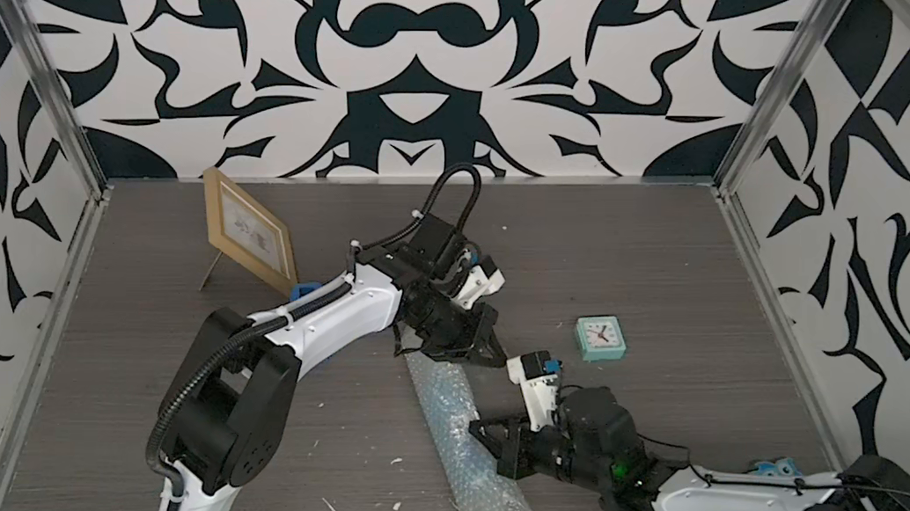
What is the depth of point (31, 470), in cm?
90.8
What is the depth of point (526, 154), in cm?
123.4
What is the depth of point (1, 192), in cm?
98.6
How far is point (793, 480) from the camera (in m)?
0.522
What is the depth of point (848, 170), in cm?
96.4
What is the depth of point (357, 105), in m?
1.136
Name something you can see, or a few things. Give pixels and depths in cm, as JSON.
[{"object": "small teal alarm clock", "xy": [600, 338], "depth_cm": 100.2}]
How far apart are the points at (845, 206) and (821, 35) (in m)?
0.263
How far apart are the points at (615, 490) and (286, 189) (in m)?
0.794
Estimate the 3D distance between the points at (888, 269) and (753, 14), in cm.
41.7
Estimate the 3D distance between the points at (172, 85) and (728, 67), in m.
0.916
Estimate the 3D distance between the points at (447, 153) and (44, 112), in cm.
69.2
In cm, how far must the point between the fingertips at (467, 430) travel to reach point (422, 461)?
8.2
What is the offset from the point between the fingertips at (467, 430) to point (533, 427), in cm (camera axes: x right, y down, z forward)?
6.6, -2.7, -8.6
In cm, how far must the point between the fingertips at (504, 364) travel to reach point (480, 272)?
12.9
